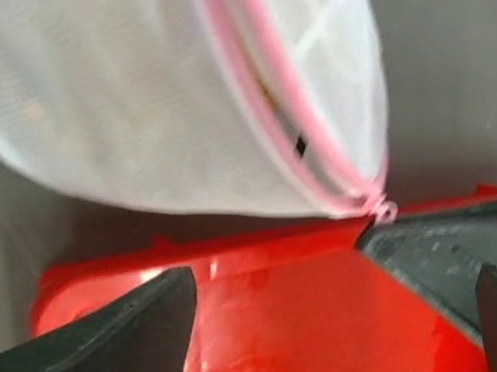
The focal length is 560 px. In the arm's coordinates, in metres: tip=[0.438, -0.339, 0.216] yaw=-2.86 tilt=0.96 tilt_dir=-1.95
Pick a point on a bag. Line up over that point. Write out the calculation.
Bag: pixel (100, 53)
Going straight down, the gripper lands at: (100, 200)
Error right in the picture ≈ -0.025 m
Error up in the picture ≈ 0.065 m
Picture right, in the arm's axes = (cos(yaw), sin(yaw)) = (cos(-2.86), sin(-2.86)) = (-0.961, -0.278)
Picture up, in the arm's axes = (-sin(yaw), cos(yaw)) = (0.278, -0.961)
Move = error right · picture right + error up · picture up = -0.025 · (-0.961, -0.278) + 0.065 · (0.278, -0.961) = (0.042, -0.056) m
Goal = tip + move = (0.438, -0.339) + (0.042, -0.056) = (0.480, -0.395) m
Distance to move = √(0.042² + (-0.056)²) = 0.070 m
Lined up before the move (within 0.02 m)? 0.070 ≥ 0.02, so no
